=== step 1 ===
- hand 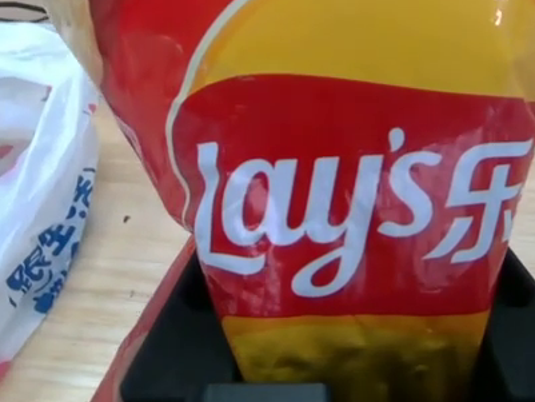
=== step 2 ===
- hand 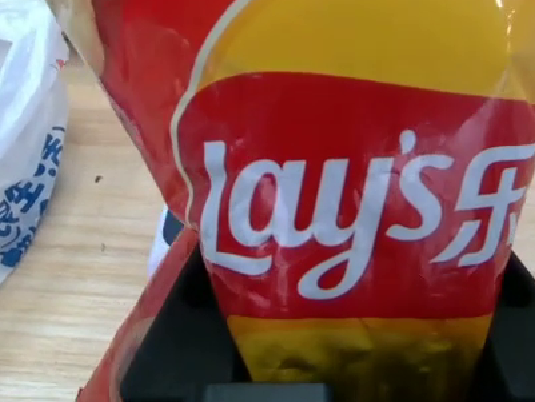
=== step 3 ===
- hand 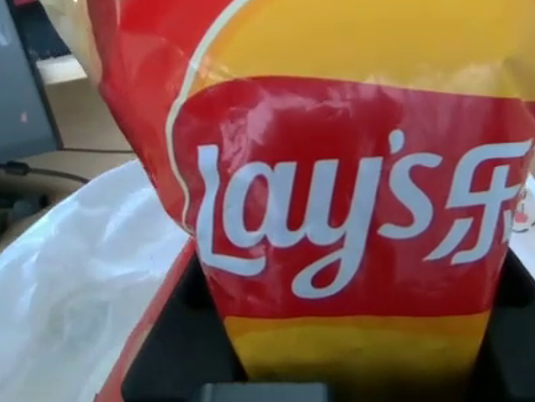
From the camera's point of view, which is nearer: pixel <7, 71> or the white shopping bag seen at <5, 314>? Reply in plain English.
The white shopping bag seen at <5, 314> is closest.

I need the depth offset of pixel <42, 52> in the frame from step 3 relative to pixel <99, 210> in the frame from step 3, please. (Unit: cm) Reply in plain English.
26 cm more distance.

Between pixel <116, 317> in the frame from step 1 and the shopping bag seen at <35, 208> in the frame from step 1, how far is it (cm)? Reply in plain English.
Somewhere around 8 cm.

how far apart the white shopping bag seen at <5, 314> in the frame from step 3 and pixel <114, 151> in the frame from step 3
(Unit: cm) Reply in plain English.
~46 cm

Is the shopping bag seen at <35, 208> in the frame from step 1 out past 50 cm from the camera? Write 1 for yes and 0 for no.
0

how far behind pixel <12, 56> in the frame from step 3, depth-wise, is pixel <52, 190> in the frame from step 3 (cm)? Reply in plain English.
Close to 20 cm.

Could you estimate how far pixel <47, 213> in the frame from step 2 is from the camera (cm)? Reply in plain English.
31 cm from the camera.

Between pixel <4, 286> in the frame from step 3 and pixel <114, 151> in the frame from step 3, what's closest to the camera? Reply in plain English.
Pixel <4, 286> in the frame from step 3, I think.

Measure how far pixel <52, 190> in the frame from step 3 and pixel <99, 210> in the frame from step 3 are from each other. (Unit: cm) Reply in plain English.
I'd say 48 cm.

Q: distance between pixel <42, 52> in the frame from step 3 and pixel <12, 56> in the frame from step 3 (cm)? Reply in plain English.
My estimate is 4 cm.

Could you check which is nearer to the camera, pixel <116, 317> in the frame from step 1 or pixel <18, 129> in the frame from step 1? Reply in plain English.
Should be pixel <116, 317> in the frame from step 1.

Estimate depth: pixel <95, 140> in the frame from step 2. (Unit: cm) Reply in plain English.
About 36 cm from the camera.

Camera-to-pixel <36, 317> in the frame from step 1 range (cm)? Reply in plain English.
Approximately 27 cm.

